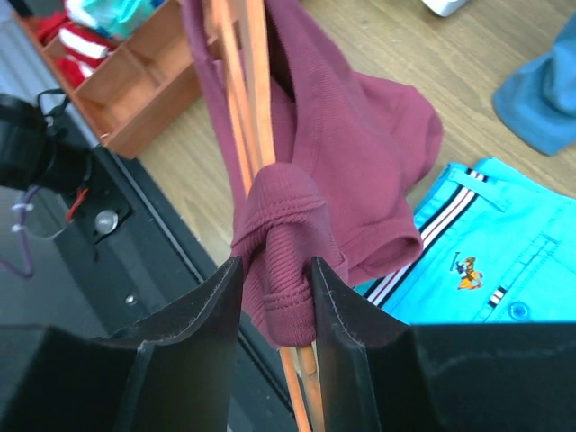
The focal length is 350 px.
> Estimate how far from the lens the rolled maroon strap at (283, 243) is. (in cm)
Approximately 12.6 cm.
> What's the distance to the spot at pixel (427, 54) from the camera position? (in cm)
I'd say 37.4 cm.
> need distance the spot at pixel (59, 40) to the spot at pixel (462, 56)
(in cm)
Around 48.3 cm.
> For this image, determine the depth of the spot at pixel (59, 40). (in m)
Depth: 0.444 m.
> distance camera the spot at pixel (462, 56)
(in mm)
Somewhere near 366 mm.
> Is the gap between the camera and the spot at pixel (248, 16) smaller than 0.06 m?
No
